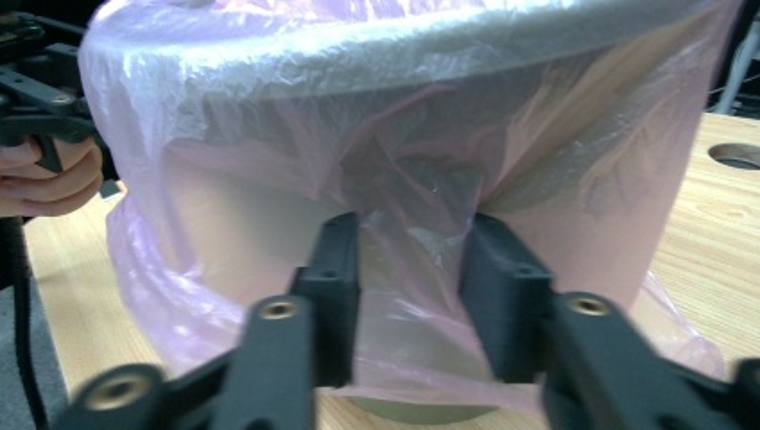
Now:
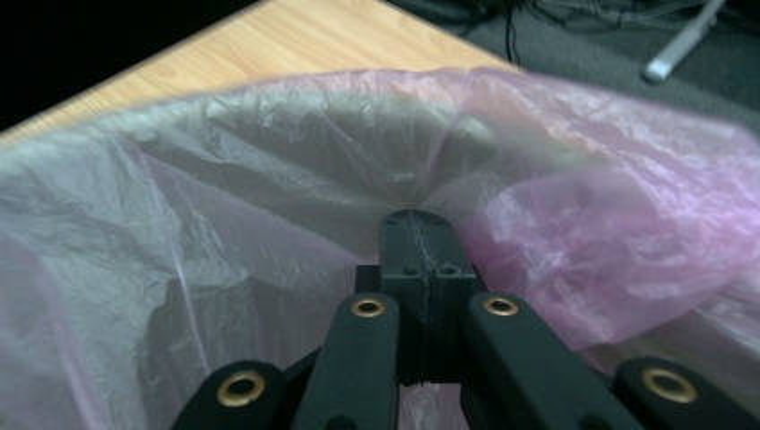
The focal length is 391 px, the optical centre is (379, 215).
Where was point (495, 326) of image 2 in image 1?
on the gripper
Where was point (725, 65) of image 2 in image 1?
out of view
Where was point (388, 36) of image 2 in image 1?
hidden
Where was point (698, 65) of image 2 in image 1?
hidden
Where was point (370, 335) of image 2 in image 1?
on the gripper
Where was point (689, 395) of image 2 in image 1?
on the gripper
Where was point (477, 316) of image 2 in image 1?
on the gripper
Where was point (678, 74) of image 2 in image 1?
hidden
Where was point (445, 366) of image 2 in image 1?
on the gripper
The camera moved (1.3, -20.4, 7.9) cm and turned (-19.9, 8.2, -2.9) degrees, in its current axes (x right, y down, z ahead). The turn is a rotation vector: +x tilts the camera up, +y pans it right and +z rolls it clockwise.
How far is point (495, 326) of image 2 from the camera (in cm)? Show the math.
Same point in image 1: it moves with the camera, so can't triangulate
Depth: about 6.5 cm
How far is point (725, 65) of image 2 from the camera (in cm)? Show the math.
Same point in image 1: out of view, so can't triangulate
Depth: about 142.8 cm
